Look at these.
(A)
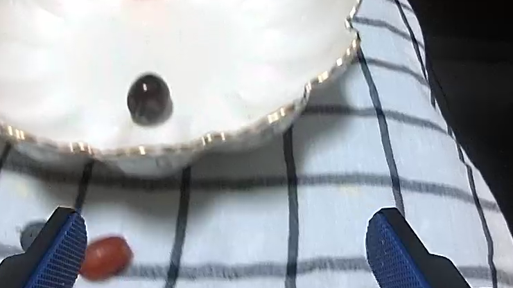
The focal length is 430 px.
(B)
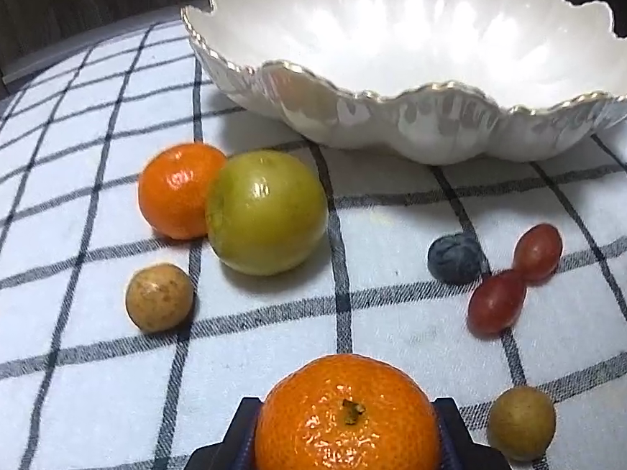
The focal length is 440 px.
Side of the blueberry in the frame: right.
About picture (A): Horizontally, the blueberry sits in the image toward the left.
